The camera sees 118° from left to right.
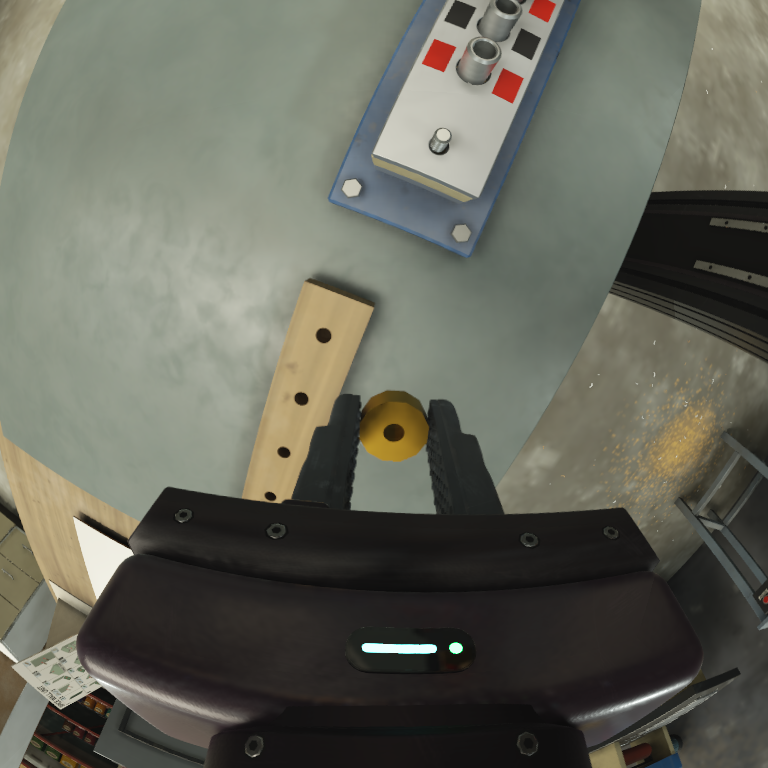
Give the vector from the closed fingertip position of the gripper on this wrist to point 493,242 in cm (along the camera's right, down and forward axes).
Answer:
(7.3, -11.4, 7.9)

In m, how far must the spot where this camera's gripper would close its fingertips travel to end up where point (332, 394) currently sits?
0.115

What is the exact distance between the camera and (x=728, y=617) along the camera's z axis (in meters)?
1.137

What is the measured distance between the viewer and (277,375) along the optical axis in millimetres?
265

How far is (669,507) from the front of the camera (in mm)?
1416

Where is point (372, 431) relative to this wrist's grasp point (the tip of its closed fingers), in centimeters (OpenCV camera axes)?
(-0.9, 0.5, -1.2)

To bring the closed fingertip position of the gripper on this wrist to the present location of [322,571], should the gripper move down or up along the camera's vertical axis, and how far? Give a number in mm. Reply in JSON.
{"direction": "down", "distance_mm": 18}

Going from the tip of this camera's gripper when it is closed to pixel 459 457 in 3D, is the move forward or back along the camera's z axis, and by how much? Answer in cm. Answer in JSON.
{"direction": "back", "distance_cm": 4.6}

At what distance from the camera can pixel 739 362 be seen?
3.649ft

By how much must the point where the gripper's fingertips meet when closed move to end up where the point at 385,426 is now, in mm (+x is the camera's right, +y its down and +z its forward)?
(-4, 3, -13)

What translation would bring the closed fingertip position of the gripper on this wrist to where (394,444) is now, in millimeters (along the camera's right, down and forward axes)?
(0, 11, -9)

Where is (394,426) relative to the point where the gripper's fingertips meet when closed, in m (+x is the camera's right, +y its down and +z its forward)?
(0.000, 0.004, 0.002)

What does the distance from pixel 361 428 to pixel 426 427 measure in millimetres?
26

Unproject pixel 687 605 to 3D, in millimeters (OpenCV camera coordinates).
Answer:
(1840, 1343, 1450)

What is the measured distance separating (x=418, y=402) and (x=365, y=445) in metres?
0.028

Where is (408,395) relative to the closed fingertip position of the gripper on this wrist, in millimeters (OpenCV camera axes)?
(6, -10, -8)

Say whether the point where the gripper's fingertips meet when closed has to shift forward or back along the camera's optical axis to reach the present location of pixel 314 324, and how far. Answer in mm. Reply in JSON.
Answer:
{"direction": "forward", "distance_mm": 87}

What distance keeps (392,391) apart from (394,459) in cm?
2.9

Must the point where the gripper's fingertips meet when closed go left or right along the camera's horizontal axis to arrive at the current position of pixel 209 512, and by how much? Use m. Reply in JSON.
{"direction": "left", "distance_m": 0.041}

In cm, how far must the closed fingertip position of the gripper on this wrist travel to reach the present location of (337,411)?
3.0
